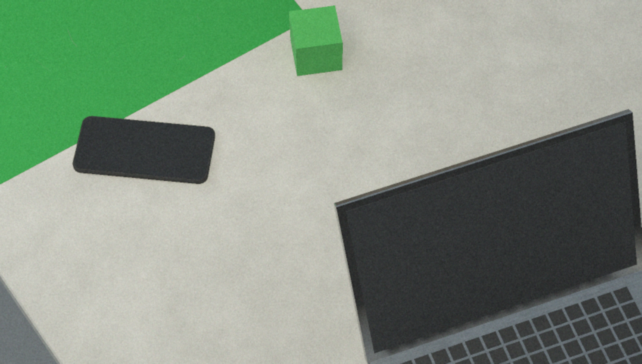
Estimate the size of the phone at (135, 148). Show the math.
Physical size ≈ 15.4 cm
Endpoints: (77, 143), (211, 156)
Size in pixels = √((211 - 77)² + (156 - 143)²) = 135 px
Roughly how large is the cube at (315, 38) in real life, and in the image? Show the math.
Physical size ≈ 7.5 cm
Endpoints: (312, 9), (320, 72)
Size in pixels = √((320 - 312)² + (72 - 9)²) = 64 px
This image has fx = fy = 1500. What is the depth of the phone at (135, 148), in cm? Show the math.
Distance = focal length × physical size / size in pixels = 1500 × 15.4 / 135 = 171.1 cm
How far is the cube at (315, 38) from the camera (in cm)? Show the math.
Distance = focal length × physical size / size in pixels = 1500 × 7.5 / 64 = 175.8 cm
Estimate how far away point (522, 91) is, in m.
1.748
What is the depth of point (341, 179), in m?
1.688
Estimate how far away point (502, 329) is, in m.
1.576
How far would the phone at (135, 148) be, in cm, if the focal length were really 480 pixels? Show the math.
Distance = focal length × physical size / size in pixels = 480 × 15.4 / 135 = 54.8 cm
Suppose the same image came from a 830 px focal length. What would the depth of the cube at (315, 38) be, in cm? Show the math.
Distance = focal length × physical size / size in pixels = 830 × 7.5 / 64 = 97.3 cm
